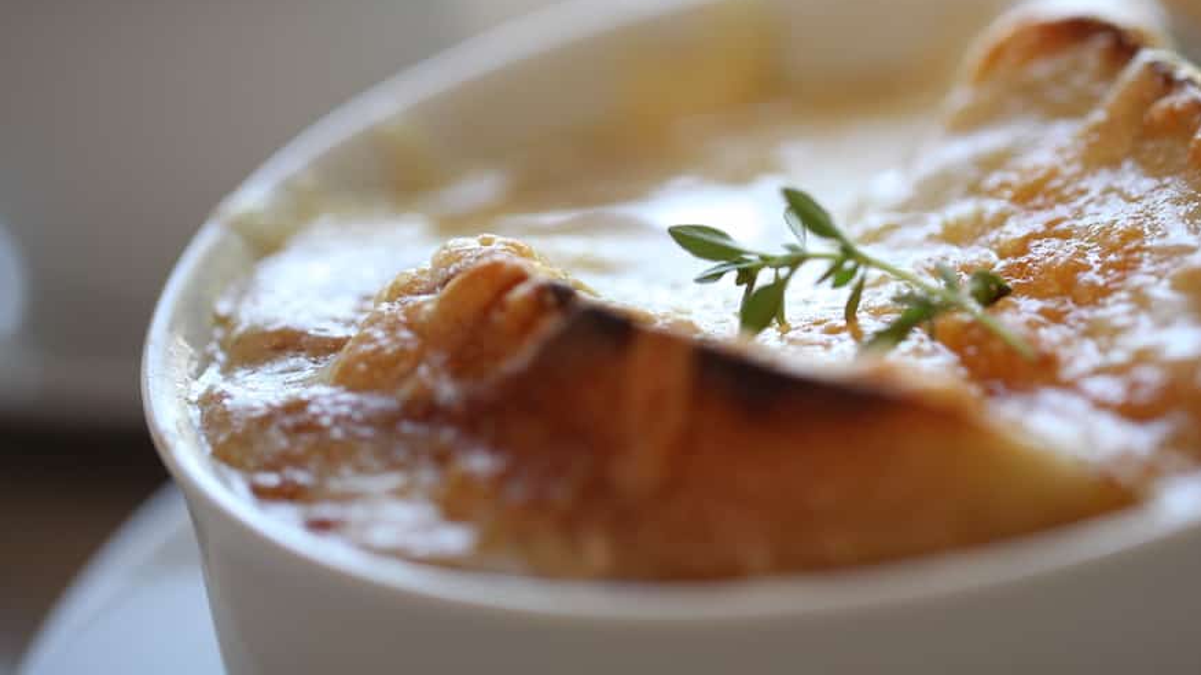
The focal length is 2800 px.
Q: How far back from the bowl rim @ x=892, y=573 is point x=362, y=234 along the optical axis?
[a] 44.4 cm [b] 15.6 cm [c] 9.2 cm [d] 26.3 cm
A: c
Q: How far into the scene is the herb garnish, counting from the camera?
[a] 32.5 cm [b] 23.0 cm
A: b
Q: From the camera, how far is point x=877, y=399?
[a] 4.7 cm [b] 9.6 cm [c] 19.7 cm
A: c
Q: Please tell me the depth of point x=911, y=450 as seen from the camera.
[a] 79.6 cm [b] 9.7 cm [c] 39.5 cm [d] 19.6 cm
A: d
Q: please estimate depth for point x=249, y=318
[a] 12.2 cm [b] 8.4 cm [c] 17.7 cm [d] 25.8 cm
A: d
